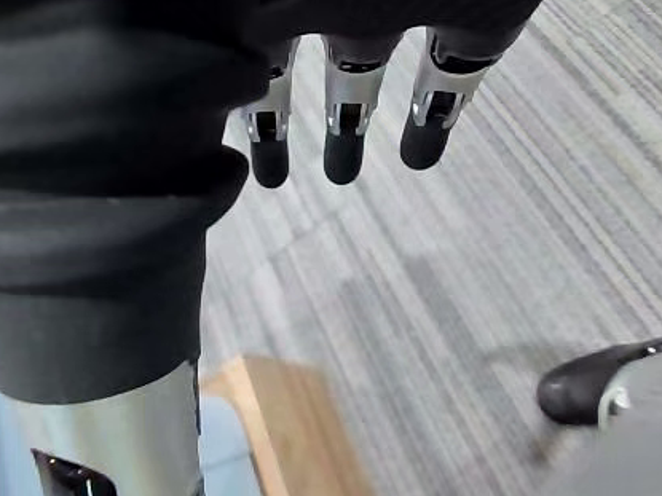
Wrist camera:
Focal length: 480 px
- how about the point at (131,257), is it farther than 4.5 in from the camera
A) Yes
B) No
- B) No
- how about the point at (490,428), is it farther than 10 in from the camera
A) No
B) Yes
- B) Yes
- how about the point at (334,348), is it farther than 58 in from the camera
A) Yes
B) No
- B) No
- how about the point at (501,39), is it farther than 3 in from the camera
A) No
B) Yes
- B) Yes
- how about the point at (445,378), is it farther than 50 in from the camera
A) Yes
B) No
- B) No
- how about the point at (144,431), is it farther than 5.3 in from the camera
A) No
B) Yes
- A) No
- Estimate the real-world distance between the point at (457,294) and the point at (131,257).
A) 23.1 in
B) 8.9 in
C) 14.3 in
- A) 23.1 in
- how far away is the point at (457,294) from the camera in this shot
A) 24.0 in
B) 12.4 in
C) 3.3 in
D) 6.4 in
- A) 24.0 in
